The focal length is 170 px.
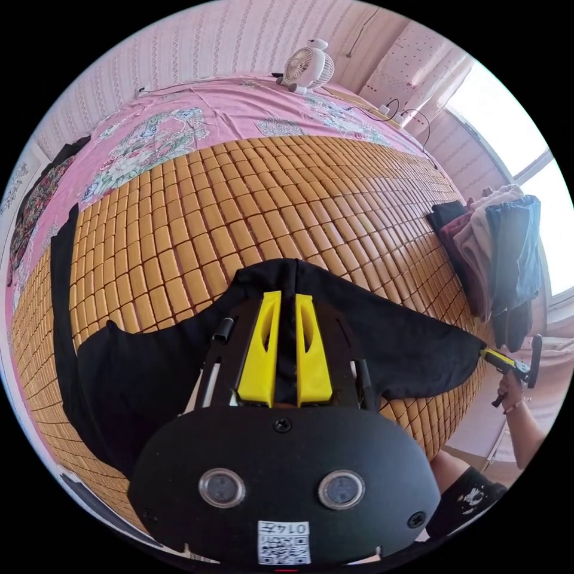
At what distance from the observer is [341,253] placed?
211mm

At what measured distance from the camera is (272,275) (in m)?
0.18

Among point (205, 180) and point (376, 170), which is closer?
point (205, 180)

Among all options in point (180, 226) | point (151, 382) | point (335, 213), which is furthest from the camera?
point (335, 213)

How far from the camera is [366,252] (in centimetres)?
22.1

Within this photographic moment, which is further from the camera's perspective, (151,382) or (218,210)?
(218,210)

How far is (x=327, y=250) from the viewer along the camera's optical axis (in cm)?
20.8

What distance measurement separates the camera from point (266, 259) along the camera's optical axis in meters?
0.19

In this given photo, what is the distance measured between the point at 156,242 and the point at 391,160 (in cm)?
56.5

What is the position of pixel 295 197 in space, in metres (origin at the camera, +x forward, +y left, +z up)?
(0.217, -0.009, 0.135)

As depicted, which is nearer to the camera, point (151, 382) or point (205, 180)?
point (151, 382)

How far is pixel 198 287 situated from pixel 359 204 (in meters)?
0.27

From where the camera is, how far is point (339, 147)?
282mm

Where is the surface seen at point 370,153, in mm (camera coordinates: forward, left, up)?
(308, -205, 352)

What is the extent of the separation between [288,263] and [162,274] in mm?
146

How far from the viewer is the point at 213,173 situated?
201mm

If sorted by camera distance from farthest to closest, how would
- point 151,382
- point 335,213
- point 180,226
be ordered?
1. point 335,213
2. point 180,226
3. point 151,382

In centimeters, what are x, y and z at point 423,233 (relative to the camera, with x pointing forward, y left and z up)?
(27.3, -28.1, 12.5)

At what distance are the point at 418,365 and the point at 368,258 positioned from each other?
17.8 centimetres

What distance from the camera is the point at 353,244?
0.22 meters

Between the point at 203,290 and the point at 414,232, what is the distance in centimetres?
37.0

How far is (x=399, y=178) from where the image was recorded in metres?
0.31

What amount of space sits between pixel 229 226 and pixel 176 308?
0.370ft
